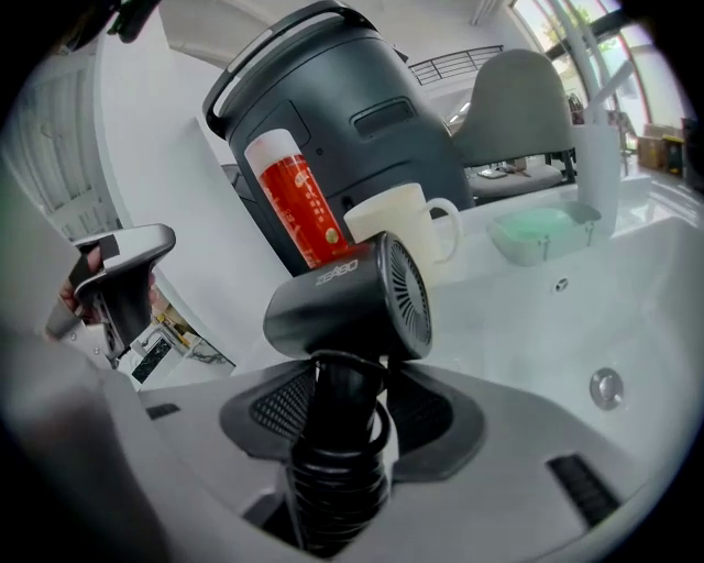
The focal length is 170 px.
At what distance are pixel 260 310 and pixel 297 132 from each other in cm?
39.5

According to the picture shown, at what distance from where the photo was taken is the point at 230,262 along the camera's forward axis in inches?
11.74

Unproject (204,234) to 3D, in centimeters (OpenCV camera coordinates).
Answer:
(-28.9, -8.8, 25.6)

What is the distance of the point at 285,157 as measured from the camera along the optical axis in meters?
0.137

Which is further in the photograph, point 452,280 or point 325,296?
point 452,280

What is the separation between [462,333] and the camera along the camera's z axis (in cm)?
12.7

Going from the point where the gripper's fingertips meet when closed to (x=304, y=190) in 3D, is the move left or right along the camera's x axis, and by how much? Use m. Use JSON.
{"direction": "left", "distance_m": 0.042}

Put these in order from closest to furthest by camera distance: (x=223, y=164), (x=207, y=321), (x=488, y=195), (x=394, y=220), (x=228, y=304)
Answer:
(x=394, y=220), (x=207, y=321), (x=228, y=304), (x=488, y=195), (x=223, y=164)

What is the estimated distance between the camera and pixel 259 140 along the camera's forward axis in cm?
12.3

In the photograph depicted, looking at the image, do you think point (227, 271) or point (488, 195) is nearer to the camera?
point (227, 271)

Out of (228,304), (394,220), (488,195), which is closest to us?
(394,220)

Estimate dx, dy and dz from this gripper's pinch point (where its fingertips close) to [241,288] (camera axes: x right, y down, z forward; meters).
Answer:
(-0.225, -0.034, 0.205)

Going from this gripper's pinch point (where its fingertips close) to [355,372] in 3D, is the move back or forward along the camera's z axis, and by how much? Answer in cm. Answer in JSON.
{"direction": "back", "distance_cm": 2.0}

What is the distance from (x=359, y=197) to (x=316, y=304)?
0.305 m

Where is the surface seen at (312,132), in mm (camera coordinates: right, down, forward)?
(-79, -302, 270)

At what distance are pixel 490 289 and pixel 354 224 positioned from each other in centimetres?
14.5

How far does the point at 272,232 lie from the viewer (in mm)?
434

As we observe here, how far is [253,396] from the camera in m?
0.056

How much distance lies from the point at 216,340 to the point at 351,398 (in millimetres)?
301

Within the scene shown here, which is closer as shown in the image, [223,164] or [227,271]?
[227,271]

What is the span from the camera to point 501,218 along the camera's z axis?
0.512 feet

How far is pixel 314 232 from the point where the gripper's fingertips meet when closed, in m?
0.128

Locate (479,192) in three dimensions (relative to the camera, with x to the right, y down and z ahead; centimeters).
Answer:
(45.7, -31.1, 46.9)

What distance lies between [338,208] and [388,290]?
0.324m

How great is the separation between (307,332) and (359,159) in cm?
33.4

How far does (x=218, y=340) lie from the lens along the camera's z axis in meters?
0.249

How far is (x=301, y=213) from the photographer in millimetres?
162
